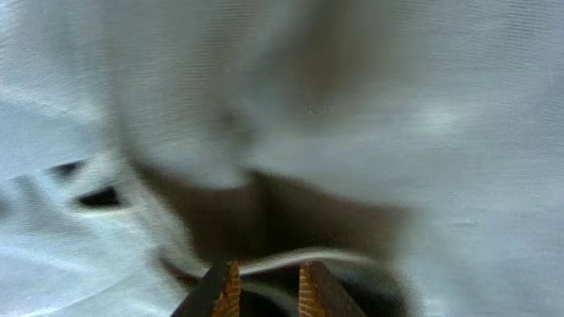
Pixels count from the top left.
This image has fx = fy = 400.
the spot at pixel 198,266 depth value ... 17 centimetres
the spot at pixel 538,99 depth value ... 13 centimetres
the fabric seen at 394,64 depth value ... 13 centimetres
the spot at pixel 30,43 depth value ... 13 centimetres
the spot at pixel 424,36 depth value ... 12 centimetres
